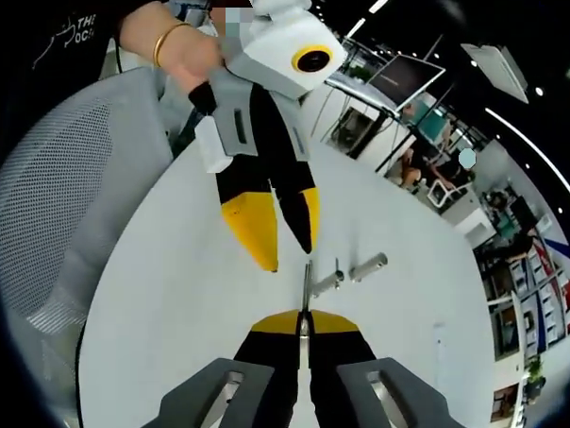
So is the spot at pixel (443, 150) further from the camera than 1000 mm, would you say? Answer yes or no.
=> Yes.
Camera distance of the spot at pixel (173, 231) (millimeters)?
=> 224 mm.
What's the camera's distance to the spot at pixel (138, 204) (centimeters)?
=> 24.1 cm.
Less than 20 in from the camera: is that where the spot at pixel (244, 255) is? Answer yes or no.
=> Yes.
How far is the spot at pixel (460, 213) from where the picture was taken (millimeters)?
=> 2331 mm.
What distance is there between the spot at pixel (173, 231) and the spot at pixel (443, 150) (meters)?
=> 4.487 m.
